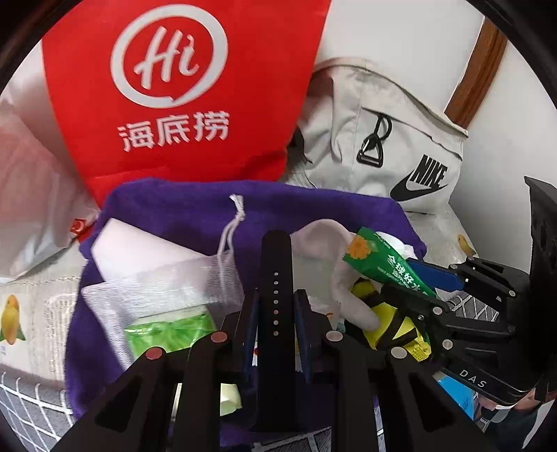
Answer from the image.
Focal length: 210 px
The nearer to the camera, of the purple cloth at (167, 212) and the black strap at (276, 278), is the black strap.
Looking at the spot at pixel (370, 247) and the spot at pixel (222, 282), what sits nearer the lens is the spot at pixel (222, 282).
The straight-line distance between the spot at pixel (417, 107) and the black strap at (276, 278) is 265 millimetres.
